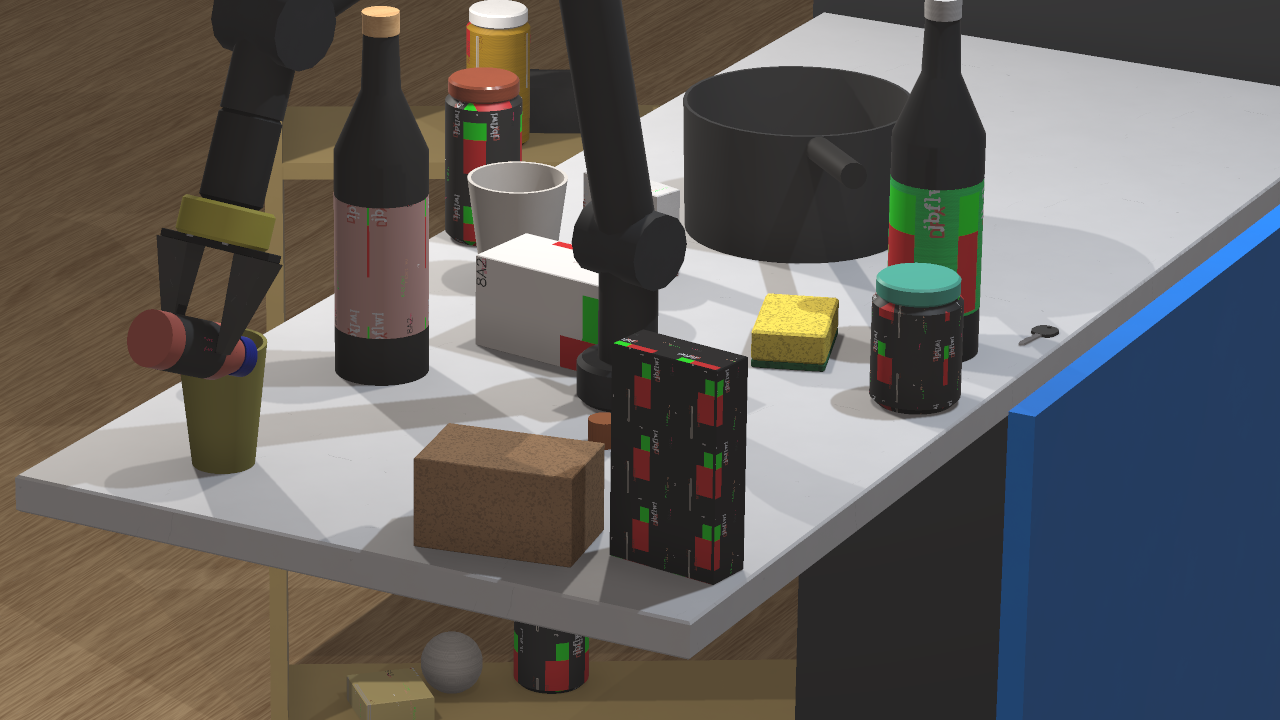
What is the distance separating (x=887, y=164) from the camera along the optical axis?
15.216 feet

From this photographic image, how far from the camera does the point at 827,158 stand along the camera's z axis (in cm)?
449.9

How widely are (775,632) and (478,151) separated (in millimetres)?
1527

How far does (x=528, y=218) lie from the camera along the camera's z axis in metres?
4.51

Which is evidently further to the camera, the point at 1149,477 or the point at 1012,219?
the point at 1012,219

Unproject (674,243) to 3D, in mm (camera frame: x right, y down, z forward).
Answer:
(27, -92, 4273)

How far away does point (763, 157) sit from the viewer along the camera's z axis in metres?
4.61

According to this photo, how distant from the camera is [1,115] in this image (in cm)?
776.0

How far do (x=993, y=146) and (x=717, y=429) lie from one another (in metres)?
1.08

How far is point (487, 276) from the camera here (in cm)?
440.9

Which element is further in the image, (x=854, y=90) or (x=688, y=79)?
(x=688, y=79)

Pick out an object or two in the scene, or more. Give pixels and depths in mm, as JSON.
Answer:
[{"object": "jar", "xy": [477, 137], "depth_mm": 4626}, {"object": "bottle", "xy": [186, 346], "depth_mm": 3909}]

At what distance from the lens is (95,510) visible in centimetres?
412.9

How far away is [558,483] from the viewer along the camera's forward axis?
3977 millimetres

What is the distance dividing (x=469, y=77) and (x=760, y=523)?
0.71 m

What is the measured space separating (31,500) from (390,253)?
36.3cm

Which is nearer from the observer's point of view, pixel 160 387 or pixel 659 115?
pixel 659 115

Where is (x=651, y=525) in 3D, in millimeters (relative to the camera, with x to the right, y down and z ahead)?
(8, 122, 3988)
